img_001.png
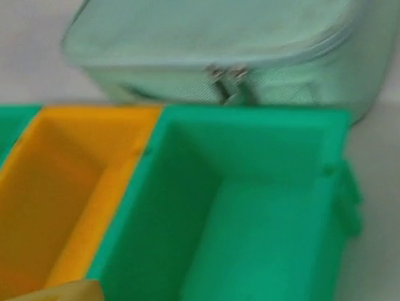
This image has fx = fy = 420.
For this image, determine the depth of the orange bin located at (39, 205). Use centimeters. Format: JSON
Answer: {"result_cm": 33.4}
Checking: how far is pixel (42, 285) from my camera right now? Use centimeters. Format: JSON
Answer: {"result_cm": 34.1}
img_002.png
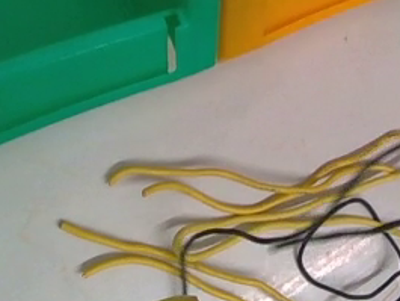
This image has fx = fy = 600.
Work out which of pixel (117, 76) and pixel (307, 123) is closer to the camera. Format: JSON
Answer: {"result": "pixel (117, 76)"}
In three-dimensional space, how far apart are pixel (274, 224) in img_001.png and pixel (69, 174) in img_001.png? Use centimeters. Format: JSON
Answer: {"result_cm": 17.5}
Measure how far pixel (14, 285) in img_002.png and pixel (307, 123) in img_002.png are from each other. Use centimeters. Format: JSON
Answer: {"result_cm": 12.3}
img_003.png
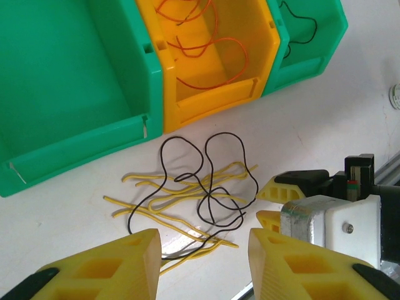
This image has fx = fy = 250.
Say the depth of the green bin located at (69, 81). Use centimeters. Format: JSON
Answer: {"result_cm": 20.7}
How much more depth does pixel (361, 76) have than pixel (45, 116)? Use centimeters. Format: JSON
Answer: {"result_cm": 22.7}
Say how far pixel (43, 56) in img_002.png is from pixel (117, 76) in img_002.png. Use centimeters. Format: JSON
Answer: {"result_cm": 2.3}
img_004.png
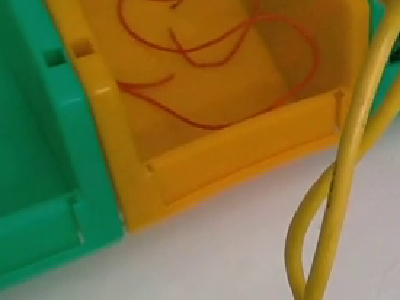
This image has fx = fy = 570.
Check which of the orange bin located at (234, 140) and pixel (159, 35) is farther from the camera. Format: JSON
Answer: {"result": "pixel (159, 35)"}
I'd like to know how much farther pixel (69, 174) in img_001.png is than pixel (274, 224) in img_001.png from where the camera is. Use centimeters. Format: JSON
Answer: {"result_cm": 8.0}
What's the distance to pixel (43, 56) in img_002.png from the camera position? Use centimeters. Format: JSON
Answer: {"result_cm": 16.4}
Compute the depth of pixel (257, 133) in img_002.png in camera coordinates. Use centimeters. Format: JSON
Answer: {"result_cm": 23.7}
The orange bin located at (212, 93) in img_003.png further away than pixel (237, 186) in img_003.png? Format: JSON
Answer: {"result": false}
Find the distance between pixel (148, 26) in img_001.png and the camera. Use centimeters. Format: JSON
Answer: {"result_cm": 31.8}
